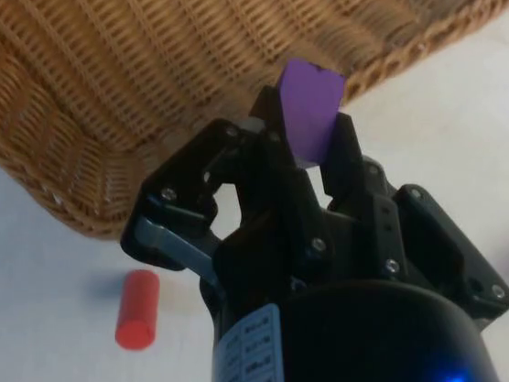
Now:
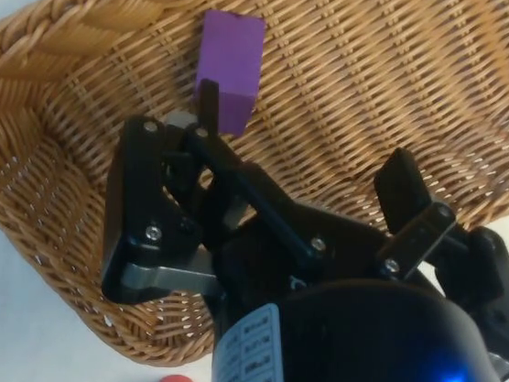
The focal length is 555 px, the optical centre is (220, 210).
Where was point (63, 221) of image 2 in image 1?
[6, 107]
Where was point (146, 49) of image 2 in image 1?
out of view
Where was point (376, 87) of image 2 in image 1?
out of view
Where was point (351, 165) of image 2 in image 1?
[268, 47]
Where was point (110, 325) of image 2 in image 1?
[59, 202]
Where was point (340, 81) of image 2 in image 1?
out of view
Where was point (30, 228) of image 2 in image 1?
out of view
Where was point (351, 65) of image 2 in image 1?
out of view
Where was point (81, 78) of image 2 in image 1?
out of view
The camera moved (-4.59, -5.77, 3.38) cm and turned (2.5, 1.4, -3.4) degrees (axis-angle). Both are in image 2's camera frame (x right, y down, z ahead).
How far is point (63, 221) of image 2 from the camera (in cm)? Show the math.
In image 1: (6, 107)
Lens distortion: small
With the camera's turn undone = (6, 107) rotated by (-2.5, -1.4, 3.4) degrees = (-2, 118)
Shift in y = 118 − 221 = -103 px
Pixels from centre = 118 − 210 = -92 px
Depth = (focal length × move down − pixels from centre × move ahead) ÷ shift = (555 × (-5.77) − (-92) × 3.38) ÷ (-103) = (-3202.35 − (-310.96)) ÷ (-103) = -2891.39 ÷ (-103) = 28.1 cm
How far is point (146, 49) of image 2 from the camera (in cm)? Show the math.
In image 1: out of view, so can't triangulate
Depth ≈ 27.9 cm
